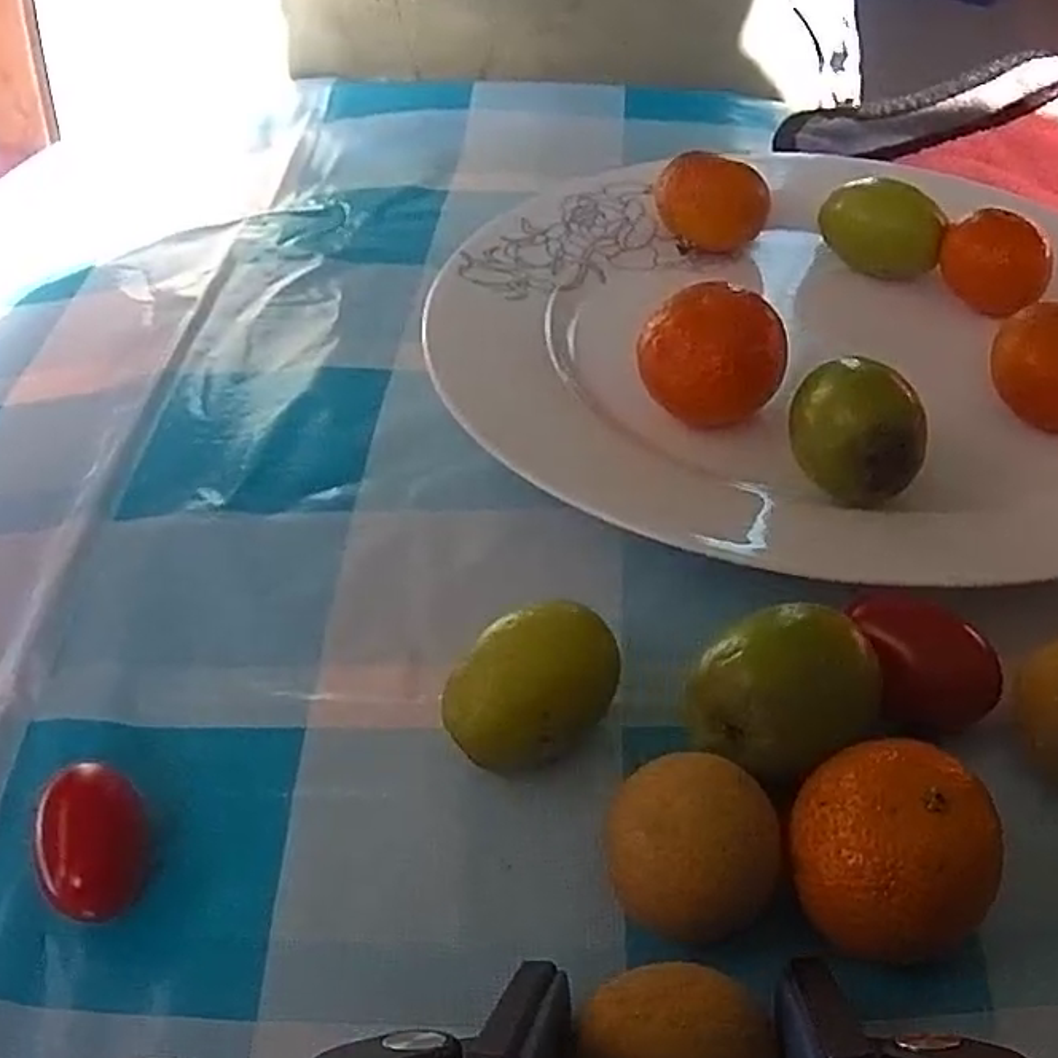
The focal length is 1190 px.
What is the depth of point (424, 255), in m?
0.318
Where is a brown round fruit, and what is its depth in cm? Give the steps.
Location: (693, 843)
Edge pixels: (679, 752), (708, 943)
Size in the image = sqrt((708 - 679)**2 + (943 - 752)**2) = 193 px
Physical size ~ 2.8 cm
Distance from the camera = focal length * physical size / size in the image = 1190 * 2.8 / 193 = 17.3 cm
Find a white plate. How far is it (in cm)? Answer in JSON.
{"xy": [534, 311], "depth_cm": 28.0}
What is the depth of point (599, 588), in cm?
22.8
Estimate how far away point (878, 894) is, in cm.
16.2
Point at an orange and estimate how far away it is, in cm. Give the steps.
Location: (888, 829)
Edge pixels: (895, 740), (895, 963)
Size in the image = 963 - 740 = 223 px
Physical size ~ 3.2 cm
Distance from the camera = focal length * physical size / size in the image = 1190 * 3.2 / 223 = 17.1 cm
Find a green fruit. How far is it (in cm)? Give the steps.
Location: (534, 685)
Edge pixels: (461, 751), (601, 618)
Size in the image = sqrt((601 - 461)**2 + (751 - 618)**2) = 193 px
Physical size ~ 3.1 cm
Distance from the camera = focal length * physical size / size in the image = 1190 * 3.1 / 193 = 19.1 cm
